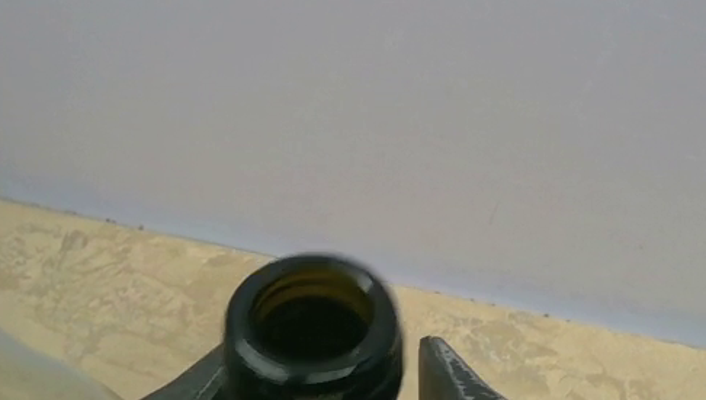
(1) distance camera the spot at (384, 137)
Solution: 40.8cm
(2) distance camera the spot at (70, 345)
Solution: 44.3cm
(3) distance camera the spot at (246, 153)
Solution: 45.5cm
